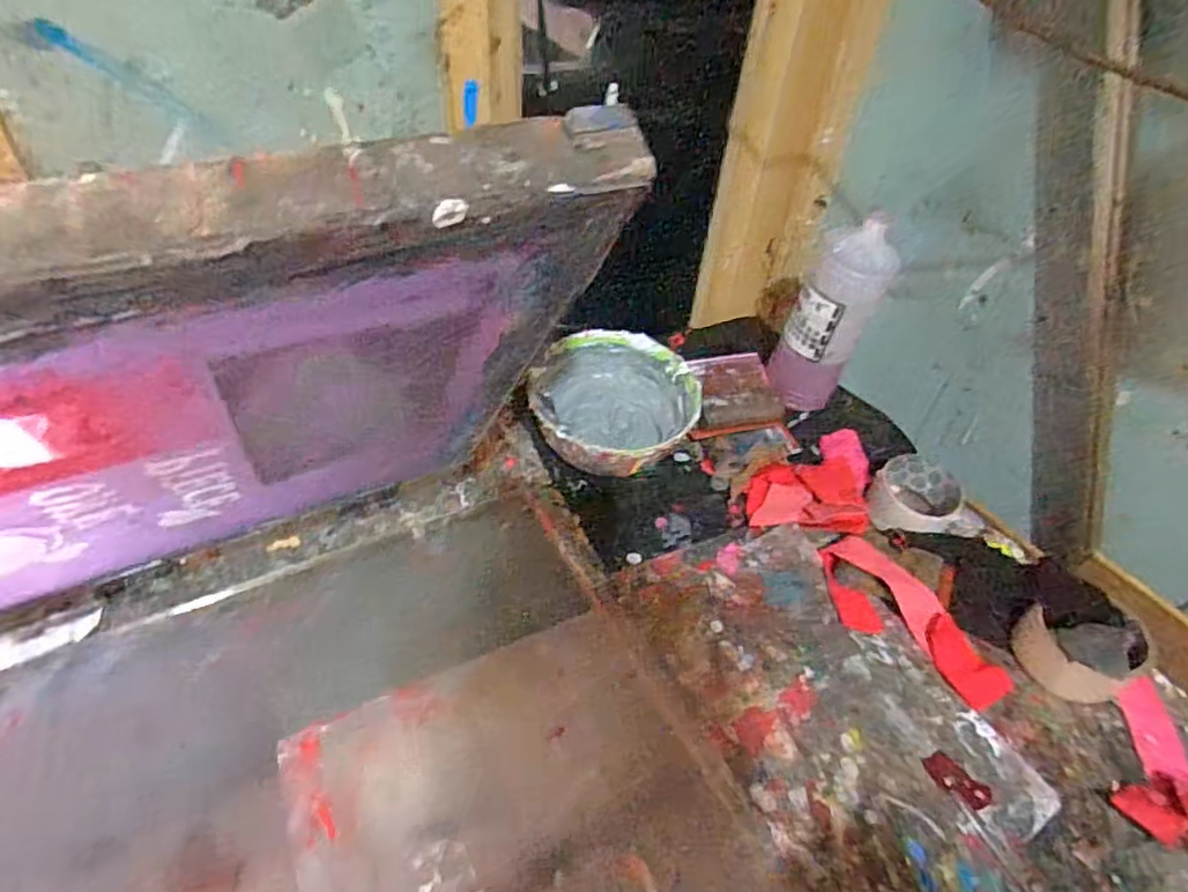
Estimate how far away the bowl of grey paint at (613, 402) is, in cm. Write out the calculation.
Opposite edges: (527, 402), (702, 402)
Actual size: about 18.7 cm
Size in the image = 702 - 527 = 175 px
Focal length: about 690 px
Distance = focal length * actual size / size in the image = 690 * 18.7 / 175 = 73.7 cm
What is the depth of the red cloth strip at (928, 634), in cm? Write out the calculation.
Opposite edges: (819, 550), (1008, 693)
Actual size: about 21.5 cm
Size in the image = sqrt((1008 - 819)^2 + (693 - 550)^2) = 237 px
Distance = focal length * actual size / size in the image = 690 * 21.5 / 237 = 62.6 cm
